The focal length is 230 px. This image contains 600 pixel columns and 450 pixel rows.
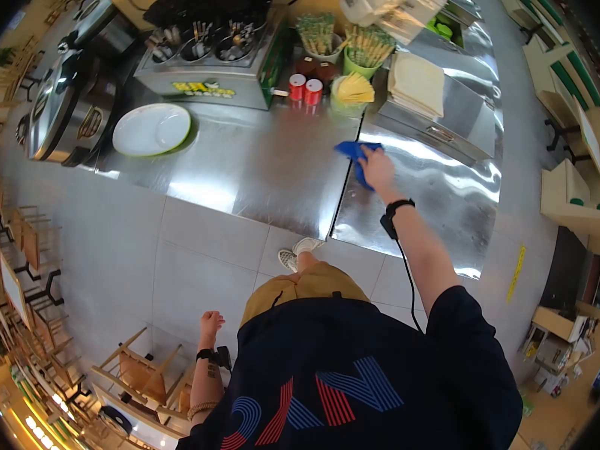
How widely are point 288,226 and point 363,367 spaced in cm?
48.8

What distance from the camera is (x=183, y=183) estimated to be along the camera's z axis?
0.677 metres

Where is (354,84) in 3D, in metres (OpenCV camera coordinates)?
(0.161, -0.416, 0.577)

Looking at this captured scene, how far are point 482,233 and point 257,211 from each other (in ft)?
2.724

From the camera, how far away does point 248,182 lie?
670 millimetres

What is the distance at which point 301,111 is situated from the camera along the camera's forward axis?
0.691 meters

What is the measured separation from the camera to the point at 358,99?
59.0cm

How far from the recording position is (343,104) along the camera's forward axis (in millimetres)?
606

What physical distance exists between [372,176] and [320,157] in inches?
6.84

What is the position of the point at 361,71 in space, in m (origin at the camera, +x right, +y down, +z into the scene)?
(0.184, -0.458, 0.561)

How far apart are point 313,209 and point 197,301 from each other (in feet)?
4.467

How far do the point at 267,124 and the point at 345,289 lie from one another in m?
0.546

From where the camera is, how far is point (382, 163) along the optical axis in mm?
571

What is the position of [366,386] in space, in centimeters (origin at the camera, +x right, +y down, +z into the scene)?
(7.9, 19.2, 21.5)

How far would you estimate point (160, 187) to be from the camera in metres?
0.679

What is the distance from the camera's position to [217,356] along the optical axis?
1.775ft

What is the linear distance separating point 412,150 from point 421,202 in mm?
760

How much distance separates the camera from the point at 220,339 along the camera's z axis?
1.636 meters
